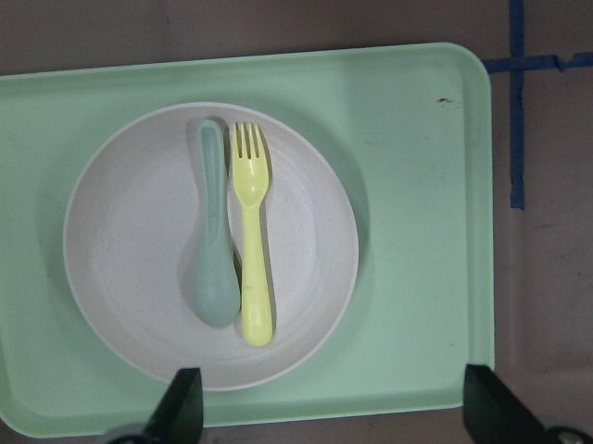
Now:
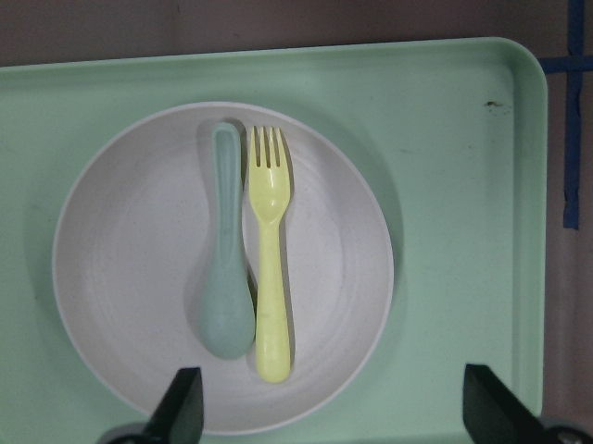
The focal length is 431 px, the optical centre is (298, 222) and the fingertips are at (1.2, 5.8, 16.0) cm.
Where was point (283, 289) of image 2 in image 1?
[264, 264]
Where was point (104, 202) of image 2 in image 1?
[106, 190]
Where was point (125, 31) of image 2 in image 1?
[121, 42]
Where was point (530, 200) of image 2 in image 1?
[479, 184]
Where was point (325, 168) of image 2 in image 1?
[298, 158]
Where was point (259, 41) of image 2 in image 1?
[239, 49]
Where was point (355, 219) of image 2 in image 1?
[325, 202]
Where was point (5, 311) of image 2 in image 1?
[21, 287]
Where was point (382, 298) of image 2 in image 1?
[349, 271]
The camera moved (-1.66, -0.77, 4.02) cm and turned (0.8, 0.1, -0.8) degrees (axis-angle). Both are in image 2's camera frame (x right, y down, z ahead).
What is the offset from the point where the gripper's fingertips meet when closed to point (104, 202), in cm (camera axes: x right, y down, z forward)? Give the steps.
Same point in image 1: (106, 190)
Lens distortion: small
Corrected for the turn = (106, 190) rotated by (-0.8, -0.1, 0.8) degrees = (106, 193)
Shift in y = 193 - 202 = -9 px, too small to triangulate
Estimated depth ≈ 25.9 cm
Right of the camera = (x - centre x) × depth / focal length = (104 - 298) × 25.9 / 431 = -11.7 cm
Down from the camera = (y - centre y) × depth / focal length = (202 - 222) × 25.9 / 431 = -1.2 cm
Offset = (right, down, depth) - fingertips = (-11.7, -1.2, 25.9) - (1.2, 5.8, 16.0) = (-12.9, -7.0, 9.9) cm
Between the fingers? no
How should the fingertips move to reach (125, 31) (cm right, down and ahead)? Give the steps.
Same point in image 1: (121, 42)
Lens distortion: small
Corrected for the turn = (121, 42) rotated by (-0.8, -0.1, 0.8) degrees = (124, 46)
Shift in y = 46 - 31 = 15 px
Pixels from centre = 46 - 222 = -176 px
Depth = (focal length × move down - pixels from centre × move ahead) / shift = (431 × (-0.77) - (-176) × 4.02) / 15 = (-331.87 - (-707.52)) / 15 = 375.65 / 15 = 25.0 cm
Right of the camera = (x - centre x) × depth / focal length = (125 - 298) × 25.0 / 431 = -10.0 cm
Down from the camera = (y - centre y) × depth / focal length = (31 - 222) × 25.0 / 431 = -11.1 cm
Offset = (right, down, depth) - fingertips = (-10.0, -11.1, 25.0) - (1.2, 5.8, 16.0) = (-11.2, -16.9, 9.0) cm
Between the fingers? no
